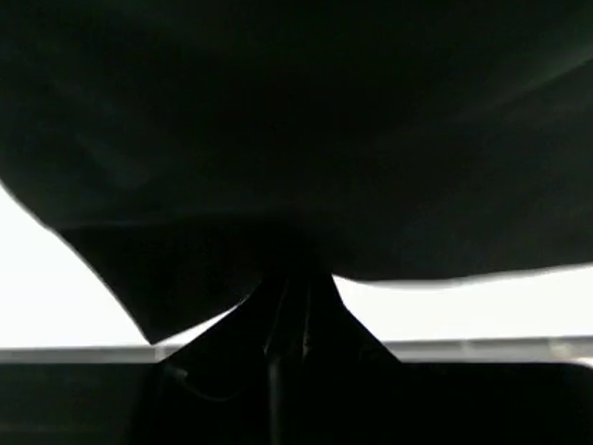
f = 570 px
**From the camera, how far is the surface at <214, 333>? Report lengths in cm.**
9.4 cm

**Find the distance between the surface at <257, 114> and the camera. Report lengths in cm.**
10.7 cm

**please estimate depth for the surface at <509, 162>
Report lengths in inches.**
5.1 in

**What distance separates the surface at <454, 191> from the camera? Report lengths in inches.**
5.3 in

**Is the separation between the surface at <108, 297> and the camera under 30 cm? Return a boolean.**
true

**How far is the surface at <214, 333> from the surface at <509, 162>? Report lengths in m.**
0.079 m

